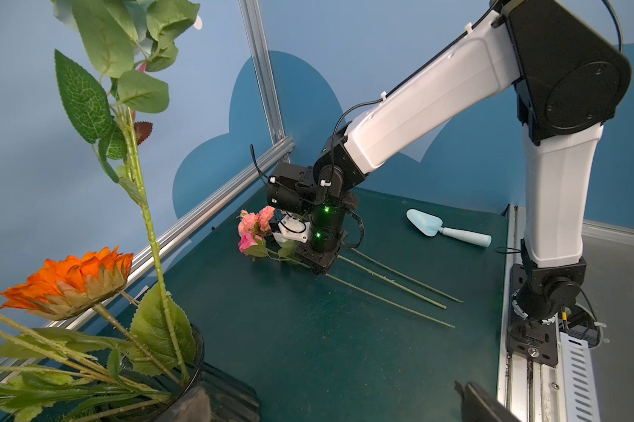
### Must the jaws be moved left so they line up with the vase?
Yep

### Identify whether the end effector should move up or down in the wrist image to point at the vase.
Needs to go down.

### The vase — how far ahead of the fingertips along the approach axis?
14.9 cm more.

